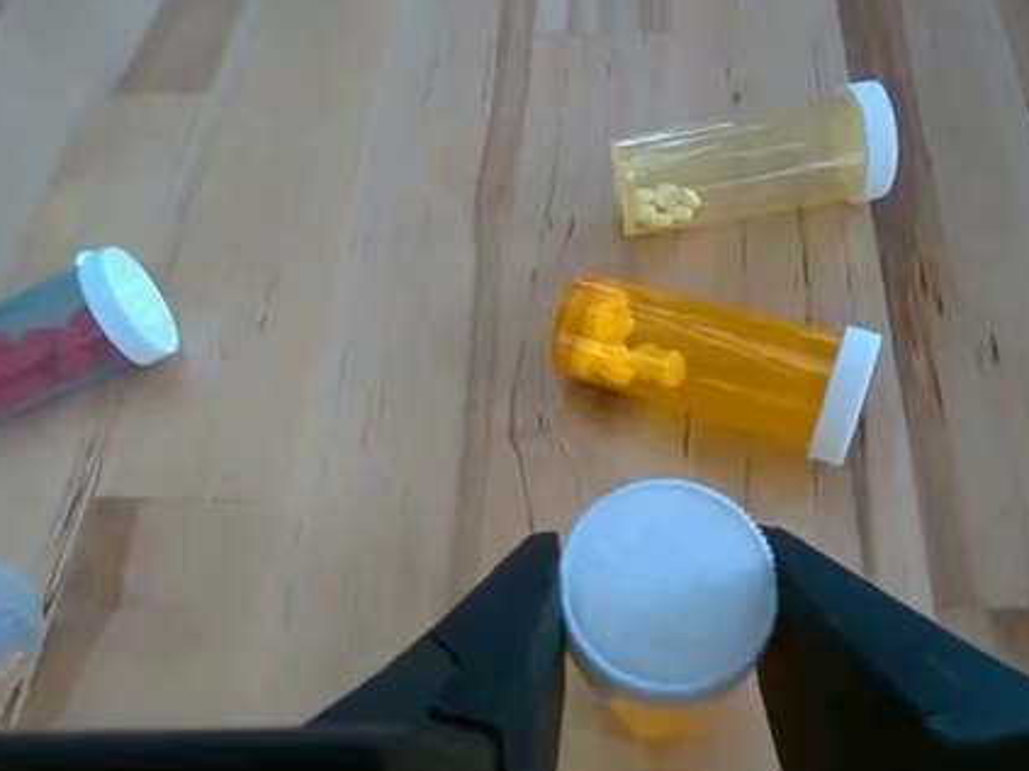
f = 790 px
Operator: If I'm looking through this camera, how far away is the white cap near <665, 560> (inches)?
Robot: About 3.7 inches
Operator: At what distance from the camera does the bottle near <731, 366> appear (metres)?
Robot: About 0.158 metres
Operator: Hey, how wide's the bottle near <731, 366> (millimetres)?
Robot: About 23 millimetres
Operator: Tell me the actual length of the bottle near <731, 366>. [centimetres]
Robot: About 6.4 centimetres
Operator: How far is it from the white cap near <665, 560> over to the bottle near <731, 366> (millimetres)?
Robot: About 73 millimetres
